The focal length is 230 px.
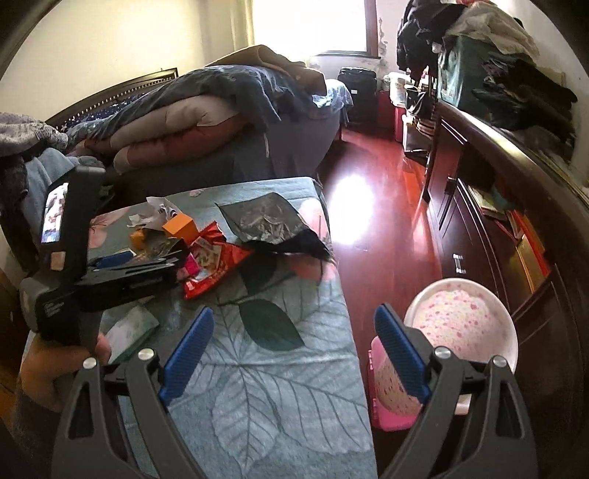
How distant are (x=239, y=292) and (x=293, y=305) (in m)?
0.060

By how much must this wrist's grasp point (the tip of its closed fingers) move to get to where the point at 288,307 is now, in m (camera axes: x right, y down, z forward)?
(-0.008, 0.025, 0.088)

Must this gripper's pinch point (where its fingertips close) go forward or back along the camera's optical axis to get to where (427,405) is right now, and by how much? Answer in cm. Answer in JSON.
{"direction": "back", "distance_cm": 8.4}

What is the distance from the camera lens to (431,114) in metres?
1.180

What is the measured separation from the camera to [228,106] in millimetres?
452

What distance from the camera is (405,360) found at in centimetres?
7.4

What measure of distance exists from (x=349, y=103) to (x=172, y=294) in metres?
2.113

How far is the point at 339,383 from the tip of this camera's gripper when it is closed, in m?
0.090

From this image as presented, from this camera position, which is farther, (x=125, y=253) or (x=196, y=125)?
(x=196, y=125)

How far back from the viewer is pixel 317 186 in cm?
39.5

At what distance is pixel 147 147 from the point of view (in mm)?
539

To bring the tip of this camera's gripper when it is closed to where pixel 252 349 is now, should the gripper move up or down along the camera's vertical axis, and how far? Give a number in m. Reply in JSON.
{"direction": "down", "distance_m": 0.058}

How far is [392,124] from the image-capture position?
83.91 inches

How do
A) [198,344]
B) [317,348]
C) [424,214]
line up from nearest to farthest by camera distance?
1. [198,344]
2. [317,348]
3. [424,214]

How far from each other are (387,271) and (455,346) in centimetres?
53.6

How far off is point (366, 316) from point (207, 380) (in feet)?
2.264

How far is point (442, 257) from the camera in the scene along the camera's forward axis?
32.18 inches

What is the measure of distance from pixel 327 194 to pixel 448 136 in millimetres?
775

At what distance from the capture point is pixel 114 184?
662 millimetres

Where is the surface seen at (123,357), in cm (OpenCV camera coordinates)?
(-17.8, 11.6, 16.1)

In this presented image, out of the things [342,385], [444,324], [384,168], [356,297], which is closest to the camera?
[342,385]

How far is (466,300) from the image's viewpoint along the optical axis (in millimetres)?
316

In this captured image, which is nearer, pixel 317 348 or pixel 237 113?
pixel 317 348

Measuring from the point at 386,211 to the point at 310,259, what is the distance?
1.062 meters

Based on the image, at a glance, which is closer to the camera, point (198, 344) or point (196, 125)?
point (198, 344)

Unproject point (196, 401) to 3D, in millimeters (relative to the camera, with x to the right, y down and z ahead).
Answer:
(-85, 135, 147)

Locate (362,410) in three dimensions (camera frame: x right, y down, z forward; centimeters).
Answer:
(5.3, 13.2, 13.9)
